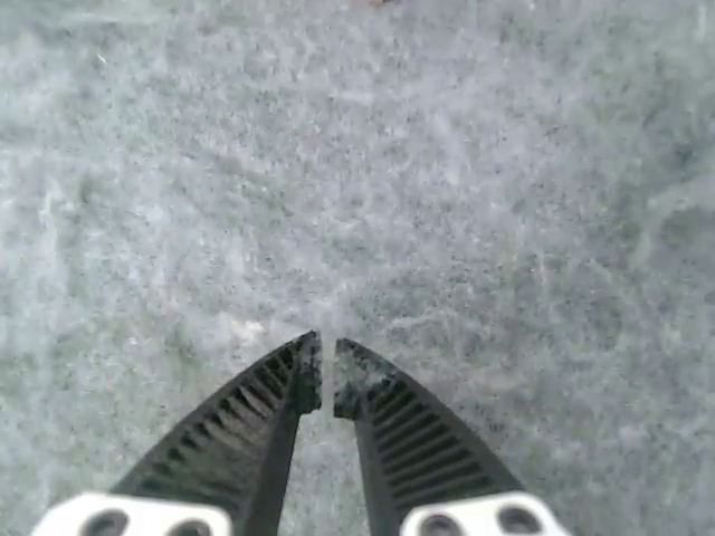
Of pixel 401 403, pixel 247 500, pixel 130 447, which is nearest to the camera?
pixel 247 500

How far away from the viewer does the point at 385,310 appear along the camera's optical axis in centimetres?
14.3

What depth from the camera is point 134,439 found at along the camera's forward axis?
5.55 inches

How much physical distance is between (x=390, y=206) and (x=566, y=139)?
55 mm

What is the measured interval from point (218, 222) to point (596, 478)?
12.7 centimetres

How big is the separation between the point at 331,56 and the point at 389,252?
62mm

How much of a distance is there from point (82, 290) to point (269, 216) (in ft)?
0.19

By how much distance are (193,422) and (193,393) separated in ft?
0.16

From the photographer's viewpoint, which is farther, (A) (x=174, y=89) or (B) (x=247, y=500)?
(A) (x=174, y=89)

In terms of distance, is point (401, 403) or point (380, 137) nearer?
point (401, 403)

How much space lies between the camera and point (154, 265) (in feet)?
0.48

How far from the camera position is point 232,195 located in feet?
0.48

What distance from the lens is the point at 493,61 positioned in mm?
150

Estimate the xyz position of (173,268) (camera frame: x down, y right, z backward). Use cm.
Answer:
(0.0, -5.6, -14.6)

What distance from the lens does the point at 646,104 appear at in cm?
14.7

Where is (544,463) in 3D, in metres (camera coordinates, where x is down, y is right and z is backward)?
(0.053, 0.048, -0.137)

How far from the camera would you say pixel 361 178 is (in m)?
0.15

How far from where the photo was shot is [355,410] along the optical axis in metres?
0.11

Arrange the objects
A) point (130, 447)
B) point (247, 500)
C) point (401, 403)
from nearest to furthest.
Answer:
1. point (247, 500)
2. point (401, 403)
3. point (130, 447)

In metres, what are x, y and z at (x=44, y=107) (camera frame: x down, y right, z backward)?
(-0.049, -0.099, -0.153)

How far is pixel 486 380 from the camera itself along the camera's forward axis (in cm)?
14.0

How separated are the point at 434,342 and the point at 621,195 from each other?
0.07 m
